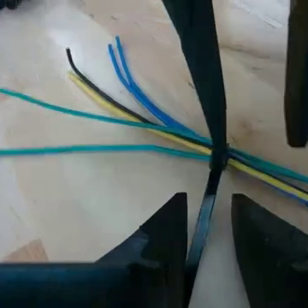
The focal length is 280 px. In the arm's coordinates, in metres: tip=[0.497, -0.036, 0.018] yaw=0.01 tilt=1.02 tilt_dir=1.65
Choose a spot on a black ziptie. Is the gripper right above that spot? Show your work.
Black ziptie: at (205, 210)
Going straight down, the gripper lands at: (210, 217)
Offset right in the picture ≈ -0.002 m
Offset up in the picture ≈ 0.003 m
Picture right, in the arm's axes = (cos(yaw), sin(yaw)) = (cos(0.01), sin(0.01)) = (1.000, 0.010)
Picture up, in the arm's axes = (-sin(yaw), cos(yaw)) = (-0.010, 1.000)
Move = offset right × picture right + offset up × picture up = -0.002 × (1.000, 0.010) + 0.003 × (-0.010, 1.000) = (-0.002, 0.003) m
New position = tip + move = (0.497, -0.036) + (-0.002, 0.003) = (0.495, -0.033) m
Distance to move = √((-0.002)² + 0.003²) = 0.004 m
Lined up (within 0.02 m)? 0.004 < 0.02, so yes
